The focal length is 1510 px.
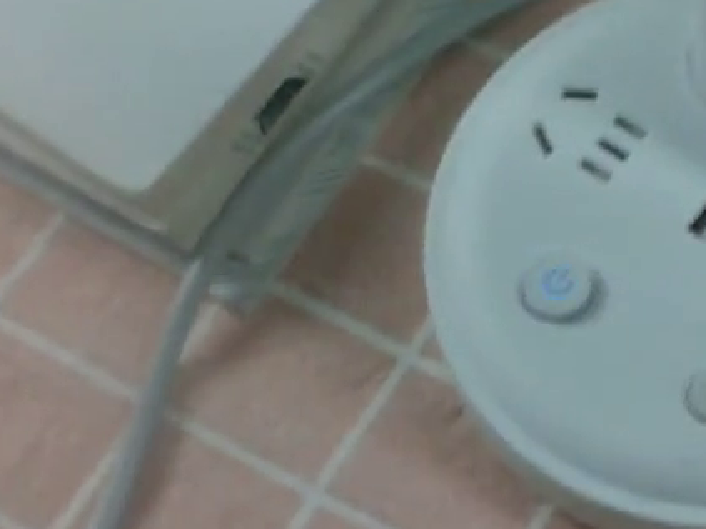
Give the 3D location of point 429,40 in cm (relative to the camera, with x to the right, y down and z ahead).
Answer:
(1.9, -5.5, 38.1)

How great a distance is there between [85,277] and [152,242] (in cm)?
2.1

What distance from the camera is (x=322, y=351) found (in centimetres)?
35.9

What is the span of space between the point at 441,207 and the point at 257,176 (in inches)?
1.95

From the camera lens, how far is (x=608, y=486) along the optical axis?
30.6 cm

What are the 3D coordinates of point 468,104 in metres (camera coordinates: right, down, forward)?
(0.029, -0.040, 0.380)

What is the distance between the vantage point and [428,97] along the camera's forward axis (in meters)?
0.383

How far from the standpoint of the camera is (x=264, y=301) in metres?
0.367

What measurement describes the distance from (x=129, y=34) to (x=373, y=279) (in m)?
0.078

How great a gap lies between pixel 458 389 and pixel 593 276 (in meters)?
0.038

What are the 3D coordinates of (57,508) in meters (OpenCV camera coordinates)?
(-0.067, 0.056, 0.353)

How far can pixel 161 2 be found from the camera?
36.3 centimetres

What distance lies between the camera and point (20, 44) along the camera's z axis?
36.5 cm

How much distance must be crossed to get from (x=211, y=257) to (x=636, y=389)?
0.108m

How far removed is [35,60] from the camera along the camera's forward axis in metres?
0.362

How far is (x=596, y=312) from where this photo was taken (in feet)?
1.042

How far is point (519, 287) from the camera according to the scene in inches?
12.70

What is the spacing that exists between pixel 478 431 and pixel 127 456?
79 millimetres
